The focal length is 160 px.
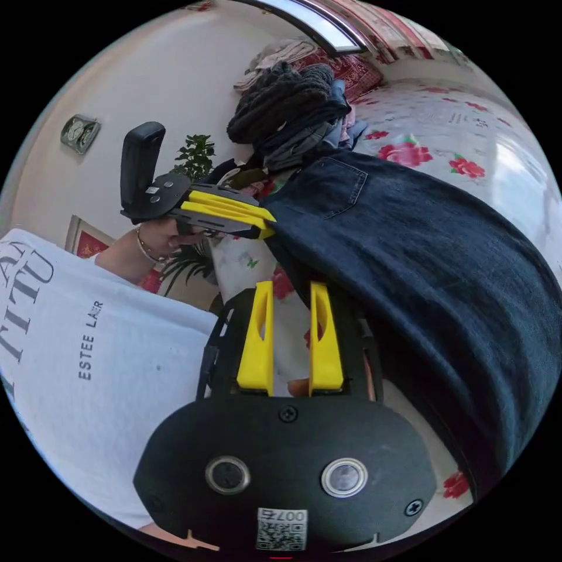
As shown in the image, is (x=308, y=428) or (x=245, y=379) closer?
(x=308, y=428)

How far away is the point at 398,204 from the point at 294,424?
25.0 centimetres

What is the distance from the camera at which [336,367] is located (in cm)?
6.2

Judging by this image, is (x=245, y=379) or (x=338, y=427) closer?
(x=338, y=427)

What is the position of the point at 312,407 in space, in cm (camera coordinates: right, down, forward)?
(1.0, 4.0, 4.4)

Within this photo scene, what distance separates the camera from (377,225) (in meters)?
0.180

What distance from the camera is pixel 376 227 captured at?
0.588 feet

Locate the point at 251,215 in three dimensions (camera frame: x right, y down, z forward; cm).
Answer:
(-3.3, -7.6, 16.7)

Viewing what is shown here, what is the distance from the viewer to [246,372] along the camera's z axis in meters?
0.062

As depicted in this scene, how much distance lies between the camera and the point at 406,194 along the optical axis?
0.545ft

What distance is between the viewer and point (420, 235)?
5.62 inches

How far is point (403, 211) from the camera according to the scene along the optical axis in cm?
16.3

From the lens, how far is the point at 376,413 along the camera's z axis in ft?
0.131

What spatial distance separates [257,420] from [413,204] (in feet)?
0.850

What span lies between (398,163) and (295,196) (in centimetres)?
22.6

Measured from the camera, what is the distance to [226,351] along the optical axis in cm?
7.1

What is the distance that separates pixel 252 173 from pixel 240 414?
0.586 metres

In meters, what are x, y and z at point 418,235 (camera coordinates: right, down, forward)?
(0.156, -0.057, 0.144)

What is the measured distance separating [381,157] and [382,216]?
0.211 metres

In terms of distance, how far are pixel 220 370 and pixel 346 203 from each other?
0.847 ft
